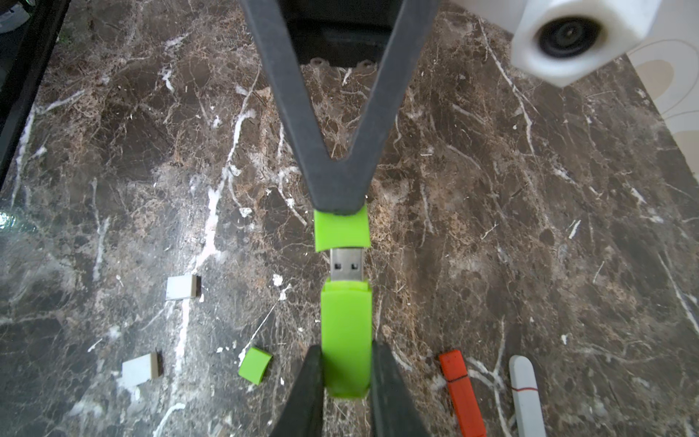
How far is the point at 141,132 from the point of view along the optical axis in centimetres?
22.6

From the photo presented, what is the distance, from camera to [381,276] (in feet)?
0.694

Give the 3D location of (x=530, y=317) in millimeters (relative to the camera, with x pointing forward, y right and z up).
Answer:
(216, 160, -83)

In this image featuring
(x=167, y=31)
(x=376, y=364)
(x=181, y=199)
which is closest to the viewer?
(x=376, y=364)

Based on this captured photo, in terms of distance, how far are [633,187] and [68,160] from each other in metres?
0.568

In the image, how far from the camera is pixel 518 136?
278 mm

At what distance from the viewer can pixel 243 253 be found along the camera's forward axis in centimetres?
20.4

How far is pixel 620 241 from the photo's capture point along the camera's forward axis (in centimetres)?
25.1

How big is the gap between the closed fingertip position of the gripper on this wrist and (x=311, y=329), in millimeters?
106

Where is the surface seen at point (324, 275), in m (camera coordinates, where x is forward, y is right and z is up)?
(0.206, -0.021, -0.045)

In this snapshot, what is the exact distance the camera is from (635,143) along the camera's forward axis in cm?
29.6

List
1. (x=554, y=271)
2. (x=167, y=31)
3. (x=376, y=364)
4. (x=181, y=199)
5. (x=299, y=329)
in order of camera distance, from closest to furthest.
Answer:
(x=376, y=364) → (x=299, y=329) → (x=181, y=199) → (x=554, y=271) → (x=167, y=31)

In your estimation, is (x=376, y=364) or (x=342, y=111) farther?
(x=342, y=111)

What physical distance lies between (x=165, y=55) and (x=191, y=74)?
0.035 meters

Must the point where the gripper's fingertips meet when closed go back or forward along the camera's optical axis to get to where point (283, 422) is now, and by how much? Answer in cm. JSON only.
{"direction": "back", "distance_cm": 3.7}

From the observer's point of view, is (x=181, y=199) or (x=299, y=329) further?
(x=181, y=199)

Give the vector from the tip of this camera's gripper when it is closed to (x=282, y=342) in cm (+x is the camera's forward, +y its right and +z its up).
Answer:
(9.2, -5.2, -3.9)

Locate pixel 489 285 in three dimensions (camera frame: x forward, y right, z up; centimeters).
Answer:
(22.1, 12.7, -5.7)

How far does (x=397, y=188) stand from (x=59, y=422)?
0.290 meters

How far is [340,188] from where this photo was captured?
0.076 meters

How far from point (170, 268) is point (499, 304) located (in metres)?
0.278

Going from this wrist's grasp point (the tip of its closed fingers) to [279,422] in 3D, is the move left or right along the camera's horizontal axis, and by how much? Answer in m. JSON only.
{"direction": "left", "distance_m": 0.017}

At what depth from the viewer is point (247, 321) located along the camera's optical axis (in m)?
0.189

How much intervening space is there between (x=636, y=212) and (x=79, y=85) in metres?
0.582

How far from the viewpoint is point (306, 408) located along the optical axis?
63 millimetres

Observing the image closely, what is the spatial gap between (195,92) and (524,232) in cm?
35.3
